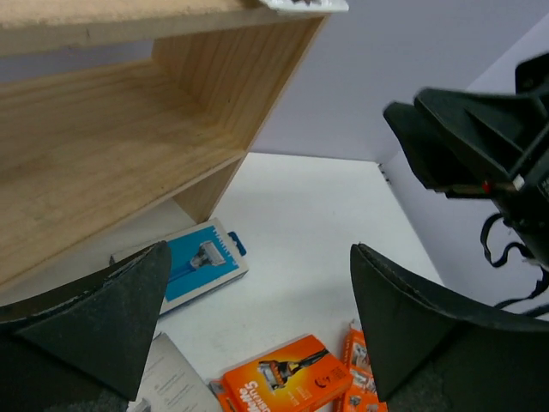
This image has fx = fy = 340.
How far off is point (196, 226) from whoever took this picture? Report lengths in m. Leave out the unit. 0.581
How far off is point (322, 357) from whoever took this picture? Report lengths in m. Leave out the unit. 0.536
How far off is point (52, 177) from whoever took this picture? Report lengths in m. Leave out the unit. 0.323
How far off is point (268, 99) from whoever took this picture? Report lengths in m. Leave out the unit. 0.405
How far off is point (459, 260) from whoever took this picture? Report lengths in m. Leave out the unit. 0.874
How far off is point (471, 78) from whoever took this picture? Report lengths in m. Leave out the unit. 0.821
